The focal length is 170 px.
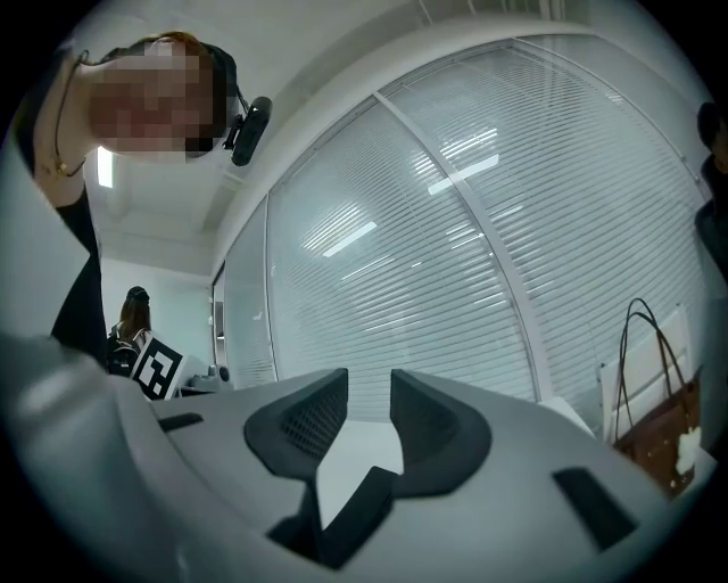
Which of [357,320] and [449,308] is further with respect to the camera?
[357,320]

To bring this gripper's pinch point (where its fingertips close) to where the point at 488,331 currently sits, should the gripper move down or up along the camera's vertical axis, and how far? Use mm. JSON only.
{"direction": "down", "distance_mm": 61}

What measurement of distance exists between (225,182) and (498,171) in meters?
2.971

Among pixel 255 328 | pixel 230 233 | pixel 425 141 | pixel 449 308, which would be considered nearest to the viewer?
pixel 449 308

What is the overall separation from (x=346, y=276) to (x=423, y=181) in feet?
1.433

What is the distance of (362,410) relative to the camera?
53.0cm

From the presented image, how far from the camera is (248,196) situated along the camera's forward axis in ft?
5.139

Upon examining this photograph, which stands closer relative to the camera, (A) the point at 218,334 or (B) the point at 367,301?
(B) the point at 367,301

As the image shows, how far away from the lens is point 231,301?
1.362 meters

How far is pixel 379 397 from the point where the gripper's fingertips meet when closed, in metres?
0.509

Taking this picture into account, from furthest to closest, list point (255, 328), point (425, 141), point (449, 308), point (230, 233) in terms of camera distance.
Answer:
1. point (230, 233)
2. point (255, 328)
3. point (425, 141)
4. point (449, 308)

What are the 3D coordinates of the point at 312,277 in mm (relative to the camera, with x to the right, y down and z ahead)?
(-241, -46, 746)

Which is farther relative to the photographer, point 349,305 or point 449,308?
point 349,305

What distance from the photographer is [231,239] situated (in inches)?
64.74

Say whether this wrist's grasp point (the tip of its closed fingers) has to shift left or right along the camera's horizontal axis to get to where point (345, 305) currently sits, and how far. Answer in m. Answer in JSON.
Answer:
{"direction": "left", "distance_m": 0.071}

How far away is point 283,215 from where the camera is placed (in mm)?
996

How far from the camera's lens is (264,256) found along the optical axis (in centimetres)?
100.2

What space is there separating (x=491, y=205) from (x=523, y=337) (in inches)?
14.14

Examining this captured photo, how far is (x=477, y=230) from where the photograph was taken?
1.355 feet

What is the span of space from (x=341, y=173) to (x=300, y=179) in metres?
0.390

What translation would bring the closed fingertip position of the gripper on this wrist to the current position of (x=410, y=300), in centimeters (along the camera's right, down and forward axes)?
(13.8, -1.6, 39.9)

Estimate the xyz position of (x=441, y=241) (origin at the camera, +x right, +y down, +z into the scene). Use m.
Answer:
(0.221, -0.134, 0.472)

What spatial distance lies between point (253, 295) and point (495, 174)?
1.378 m

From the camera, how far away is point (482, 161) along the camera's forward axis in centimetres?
40.7

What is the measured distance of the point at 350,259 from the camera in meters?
0.642

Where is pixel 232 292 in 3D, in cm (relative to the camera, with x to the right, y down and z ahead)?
(-124.8, 4.2, 136.9)

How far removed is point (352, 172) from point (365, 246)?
407 mm
